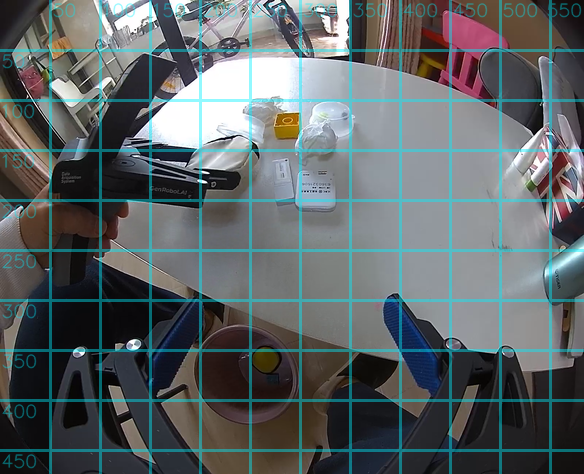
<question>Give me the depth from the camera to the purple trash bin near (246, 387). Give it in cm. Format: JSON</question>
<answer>{"answer_cm": 49.6}</answer>
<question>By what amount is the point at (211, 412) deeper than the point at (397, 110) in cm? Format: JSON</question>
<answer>{"answer_cm": 20.2}</answer>
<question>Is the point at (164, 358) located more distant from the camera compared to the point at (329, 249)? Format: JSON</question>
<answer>{"answer": false}</answer>
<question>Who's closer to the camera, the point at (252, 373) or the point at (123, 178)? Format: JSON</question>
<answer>{"answer": "point at (123, 178)"}</answer>
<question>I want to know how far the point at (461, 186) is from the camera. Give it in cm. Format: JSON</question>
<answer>{"answer_cm": 21.3}</answer>
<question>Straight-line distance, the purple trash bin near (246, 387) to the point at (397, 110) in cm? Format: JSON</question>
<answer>{"answer_cm": 70.0}</answer>
